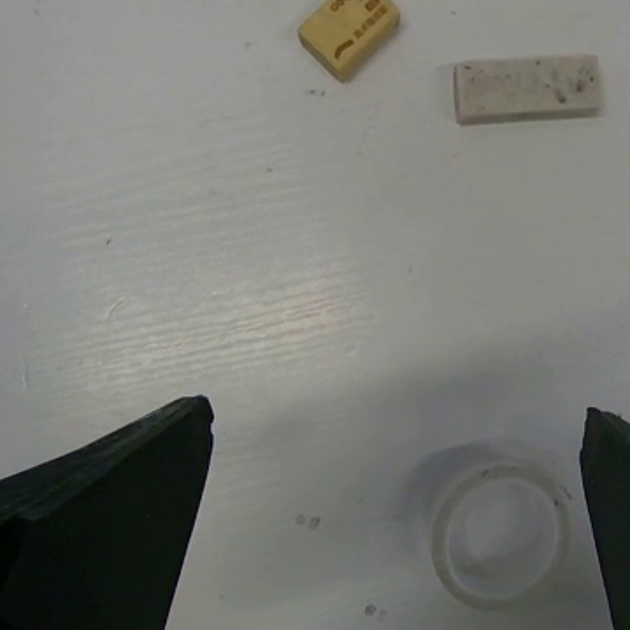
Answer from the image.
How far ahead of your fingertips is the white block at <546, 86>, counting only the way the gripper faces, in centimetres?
15.3 centimetres

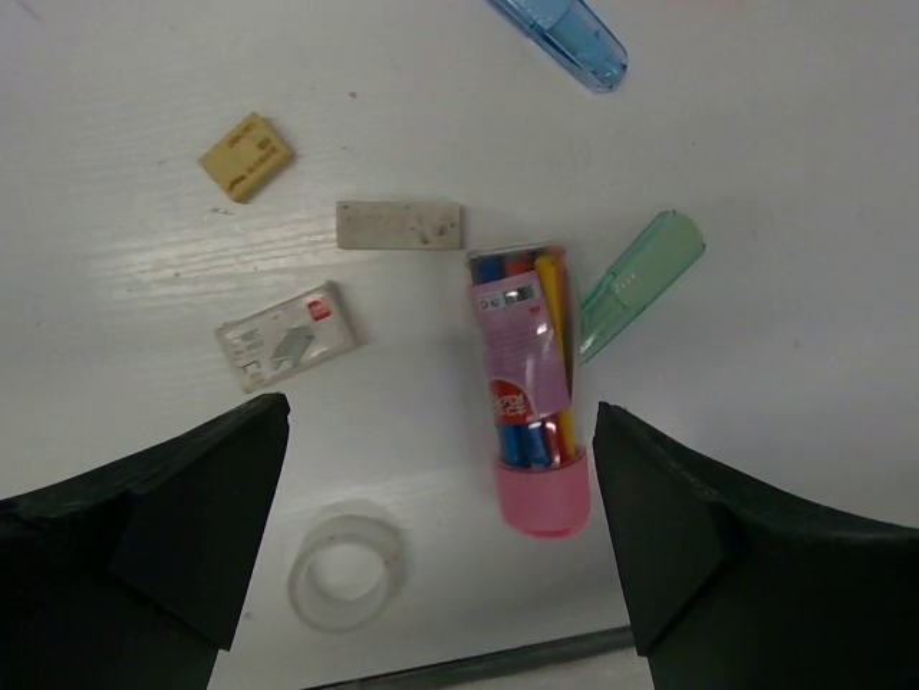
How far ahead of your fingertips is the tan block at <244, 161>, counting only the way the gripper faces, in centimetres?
12.5 centimetres

